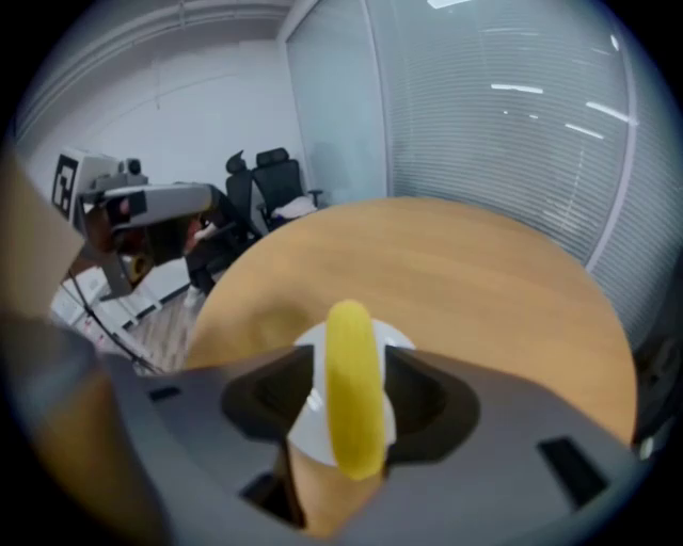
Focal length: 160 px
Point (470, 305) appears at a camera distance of 0.203 metres.
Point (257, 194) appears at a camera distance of 1.578 metres.
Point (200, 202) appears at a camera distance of 0.104 metres.
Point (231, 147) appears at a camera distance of 1.175 metres.
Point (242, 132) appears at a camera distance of 1.163 metres.
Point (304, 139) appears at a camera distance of 1.347 metres.
